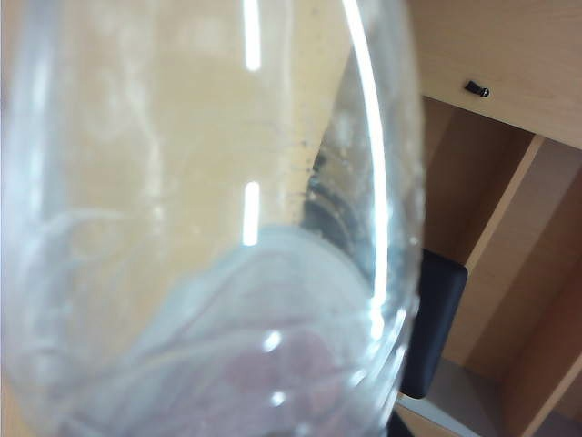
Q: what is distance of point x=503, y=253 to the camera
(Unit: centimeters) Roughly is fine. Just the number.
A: 167
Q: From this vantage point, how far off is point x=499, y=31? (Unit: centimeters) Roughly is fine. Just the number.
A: 108
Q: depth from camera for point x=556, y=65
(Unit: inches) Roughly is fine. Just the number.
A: 42
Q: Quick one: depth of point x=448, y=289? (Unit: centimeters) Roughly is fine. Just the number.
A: 123
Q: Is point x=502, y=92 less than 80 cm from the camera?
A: No
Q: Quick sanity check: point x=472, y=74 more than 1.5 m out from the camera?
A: No
